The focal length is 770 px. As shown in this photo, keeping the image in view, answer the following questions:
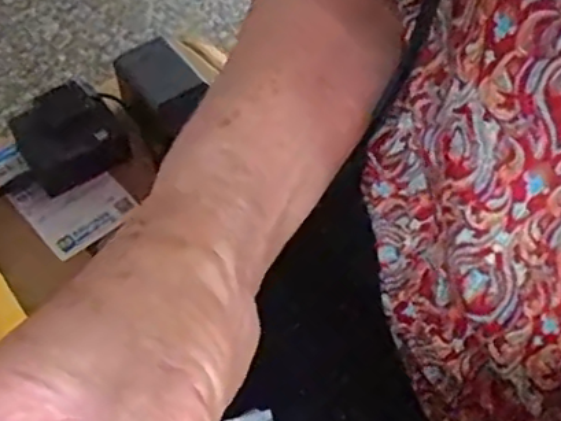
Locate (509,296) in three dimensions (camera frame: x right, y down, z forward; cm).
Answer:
(8.3, 3.1, 28.0)

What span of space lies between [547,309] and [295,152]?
0.342ft

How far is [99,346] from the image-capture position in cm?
18.6

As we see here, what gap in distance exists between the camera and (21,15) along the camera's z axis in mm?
1147

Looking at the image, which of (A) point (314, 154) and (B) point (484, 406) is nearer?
(A) point (314, 154)

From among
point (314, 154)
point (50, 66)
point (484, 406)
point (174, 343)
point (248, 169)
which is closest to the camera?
point (174, 343)

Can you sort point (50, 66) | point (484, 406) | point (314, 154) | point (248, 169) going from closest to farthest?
point (248, 169) < point (314, 154) < point (484, 406) < point (50, 66)

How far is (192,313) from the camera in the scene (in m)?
0.192

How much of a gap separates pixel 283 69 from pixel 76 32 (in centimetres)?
94.4

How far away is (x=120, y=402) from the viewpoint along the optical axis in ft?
0.589

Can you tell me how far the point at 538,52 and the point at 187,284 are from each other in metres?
0.118

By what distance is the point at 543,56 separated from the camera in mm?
219

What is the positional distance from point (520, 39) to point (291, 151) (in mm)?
78

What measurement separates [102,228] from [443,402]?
361mm

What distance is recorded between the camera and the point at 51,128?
623 mm

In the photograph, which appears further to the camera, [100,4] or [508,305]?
[100,4]

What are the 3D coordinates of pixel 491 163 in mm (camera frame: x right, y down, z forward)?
(69, -15, 254)

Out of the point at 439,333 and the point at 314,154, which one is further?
the point at 439,333

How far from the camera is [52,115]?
62.5 cm

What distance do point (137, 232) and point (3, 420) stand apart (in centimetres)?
5.8

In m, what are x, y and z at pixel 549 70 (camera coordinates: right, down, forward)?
(0.076, -0.040, 0.221)

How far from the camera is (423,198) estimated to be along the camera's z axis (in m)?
0.345

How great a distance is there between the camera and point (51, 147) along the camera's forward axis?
0.621 meters
